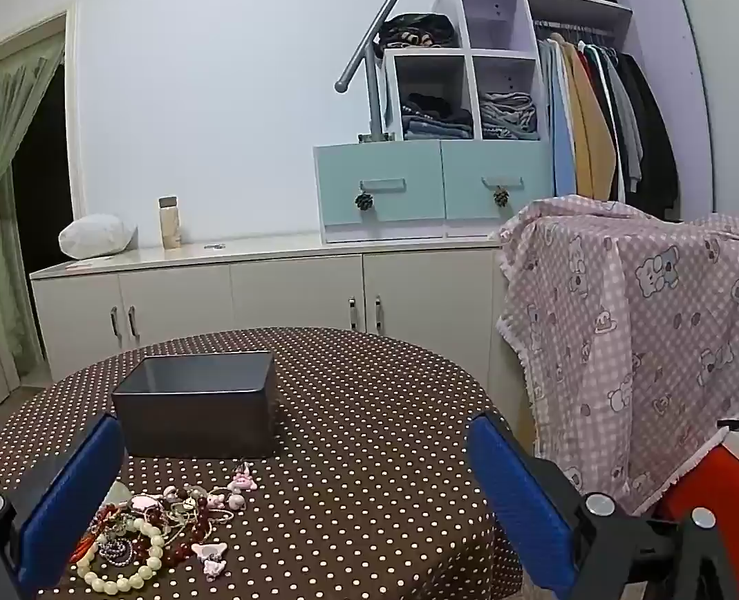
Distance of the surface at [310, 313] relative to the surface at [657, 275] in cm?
About 89.6 cm.

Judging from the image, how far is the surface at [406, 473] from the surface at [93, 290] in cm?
Around 123.2 cm.

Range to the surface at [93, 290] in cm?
It's 115.0 cm away.

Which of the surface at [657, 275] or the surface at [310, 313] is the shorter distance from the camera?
That's the surface at [657, 275].

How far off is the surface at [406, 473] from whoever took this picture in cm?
Looks like 32.7 cm.

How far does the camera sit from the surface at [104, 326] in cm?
118.0 cm, roughly.

